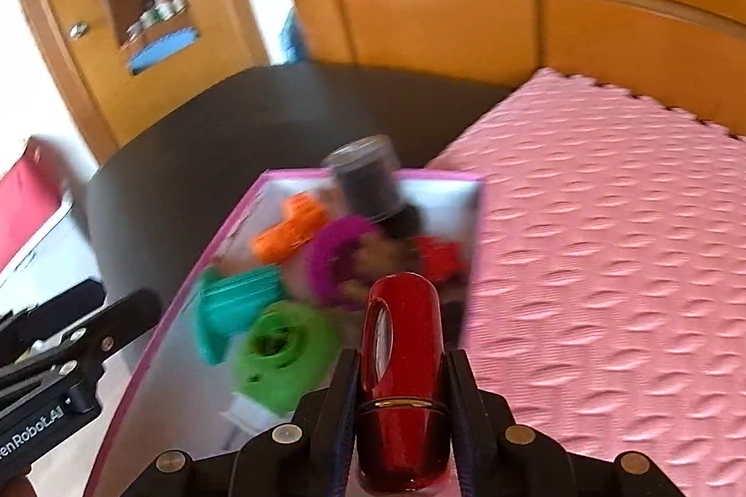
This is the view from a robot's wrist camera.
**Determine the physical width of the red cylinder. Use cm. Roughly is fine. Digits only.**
2

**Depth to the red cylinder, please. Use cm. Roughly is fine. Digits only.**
9

